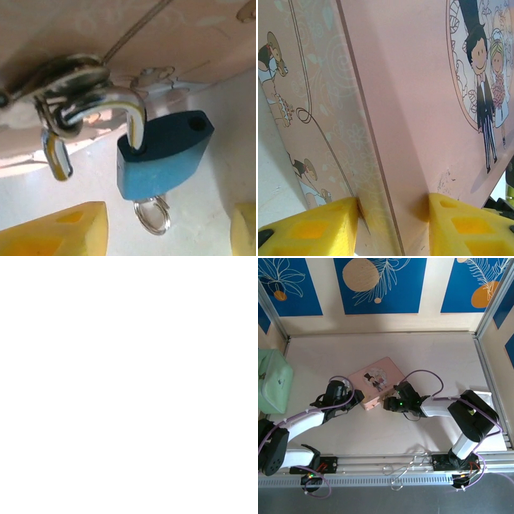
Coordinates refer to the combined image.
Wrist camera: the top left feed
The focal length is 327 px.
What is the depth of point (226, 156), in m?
0.099
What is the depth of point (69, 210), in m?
0.084
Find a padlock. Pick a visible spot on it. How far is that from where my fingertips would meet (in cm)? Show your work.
Where the fingertips would meet: at (169, 218), depth ~ 9.4 cm
Padlock: at (162, 153), depth ~ 8.0 cm
Ahead = object depth - fingertip depth = 8.0 - 9.4 = -1.4 cm
Right of the fingertips ~ -0.2 cm
Down from the fingertips ~ -2.1 cm
Straight-line distance = sqrt(ahead**2 + right**2 + down**2) = sqrt((-1.4)**2 + (-0.2)**2 + (-2.1)**2) = 2.5 cm
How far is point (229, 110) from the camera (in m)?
0.098
